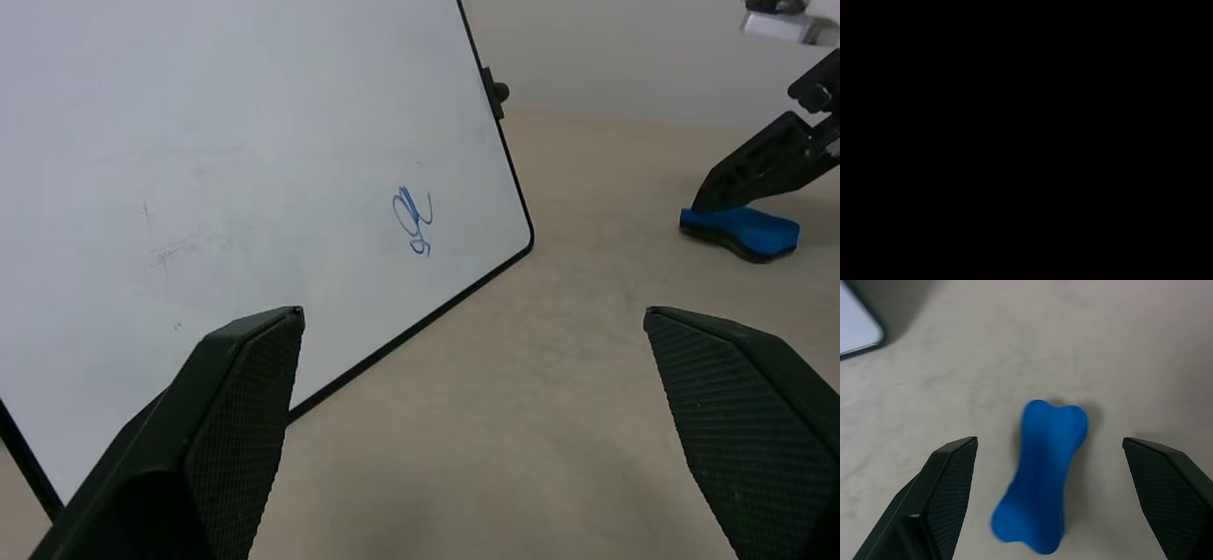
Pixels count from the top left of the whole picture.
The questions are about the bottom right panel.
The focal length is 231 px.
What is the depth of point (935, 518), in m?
0.061
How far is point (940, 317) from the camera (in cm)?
15.7
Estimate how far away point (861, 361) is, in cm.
15.5
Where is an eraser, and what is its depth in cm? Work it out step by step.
Position in the image: (1040, 478)
Endpoints: (1022, 542), (1063, 407)
Apparent size = sqrt((1063 - 1022)^2 + (542 - 407)^2) = 141 px
True size ≈ 6.7 cm
Depth = focal length * true size / apparent size = 231 * 6.7 / 141 = 11.0 cm
